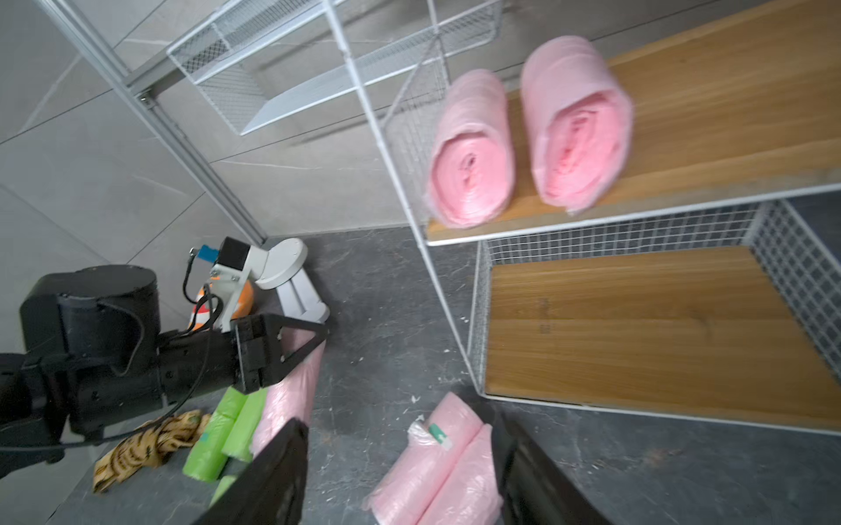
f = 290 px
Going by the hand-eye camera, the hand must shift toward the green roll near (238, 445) down.
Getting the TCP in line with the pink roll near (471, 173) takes 4cm to the right and 5cm up.
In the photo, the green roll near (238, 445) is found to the left of the gripper.
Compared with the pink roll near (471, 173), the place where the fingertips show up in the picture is lower.
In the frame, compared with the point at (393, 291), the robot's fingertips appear lower.
